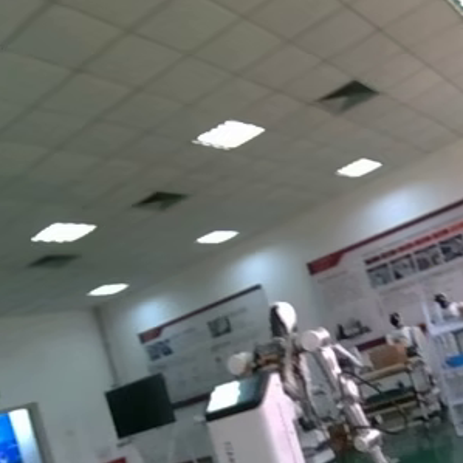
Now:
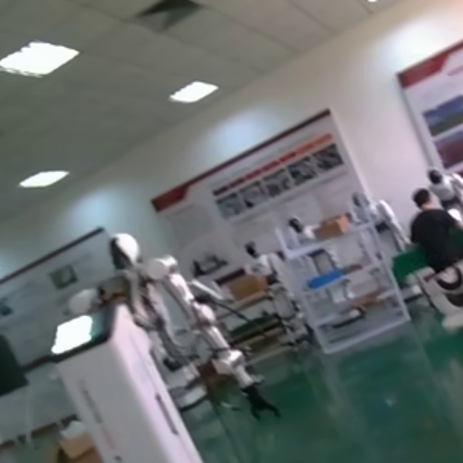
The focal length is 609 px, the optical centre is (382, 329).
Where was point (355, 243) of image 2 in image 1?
out of view
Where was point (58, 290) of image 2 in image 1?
[213, 338]
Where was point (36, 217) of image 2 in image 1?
[204, 270]
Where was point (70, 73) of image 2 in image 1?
[254, 147]
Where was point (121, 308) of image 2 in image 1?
[273, 377]
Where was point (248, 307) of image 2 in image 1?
[385, 377]
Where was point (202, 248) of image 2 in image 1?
[348, 313]
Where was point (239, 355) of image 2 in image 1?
[377, 434]
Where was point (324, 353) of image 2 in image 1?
[456, 434]
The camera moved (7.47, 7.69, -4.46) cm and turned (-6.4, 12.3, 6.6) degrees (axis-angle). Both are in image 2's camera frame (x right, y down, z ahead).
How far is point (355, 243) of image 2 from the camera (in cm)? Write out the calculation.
Match in image 1: out of view, so can't triangulate
Estimated depth ≈ 553.9 cm
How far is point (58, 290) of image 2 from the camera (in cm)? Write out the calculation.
Match in image 1: (213, 338)
Lens distortion: small
Corrected for the turn = (213, 338) rotated by (6.4, -12.3, -6.6) degrees = (59, 297)
Parallax in y = 297 − 290 = 7 px, too small to triangulate
Estimated depth ≈ 685.6 cm
